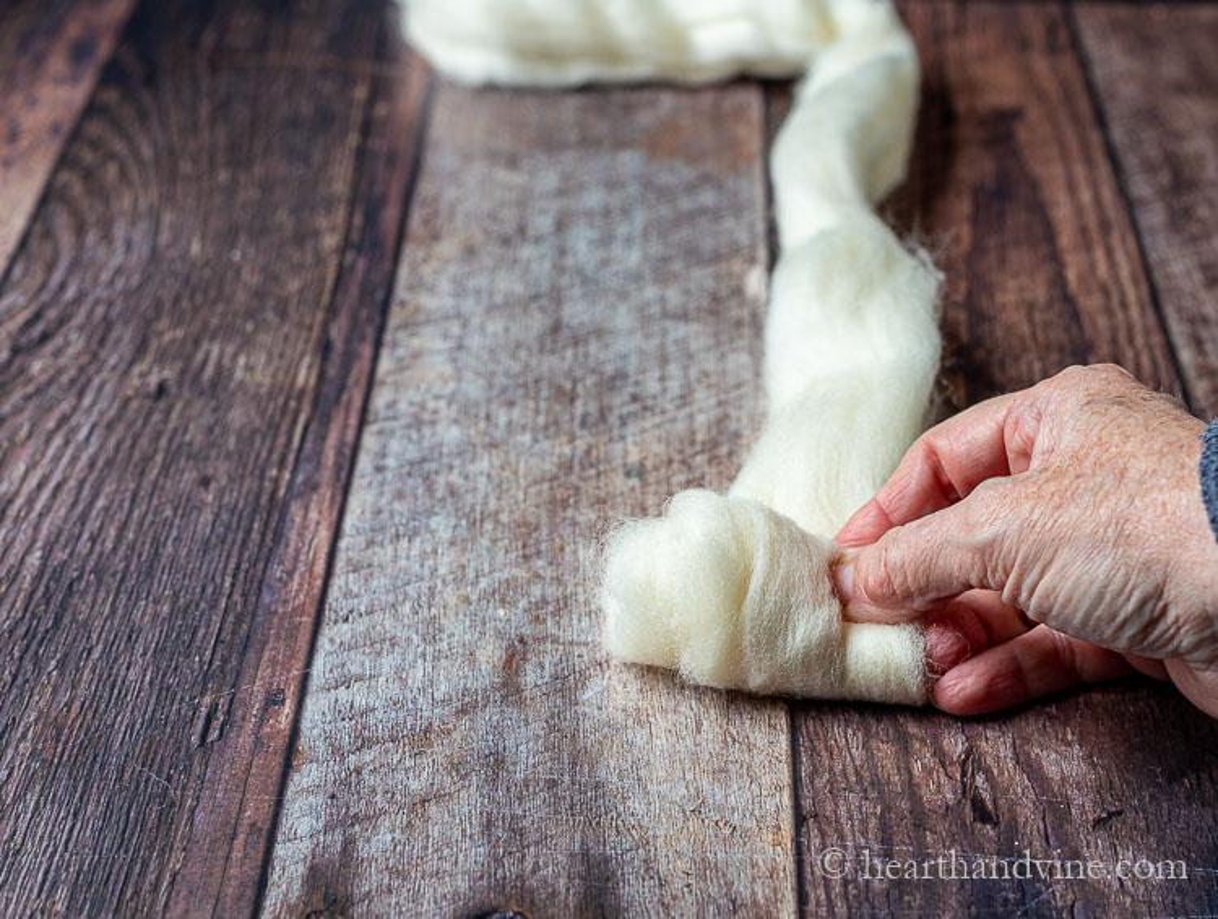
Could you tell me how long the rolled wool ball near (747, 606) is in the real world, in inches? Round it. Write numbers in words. four inches
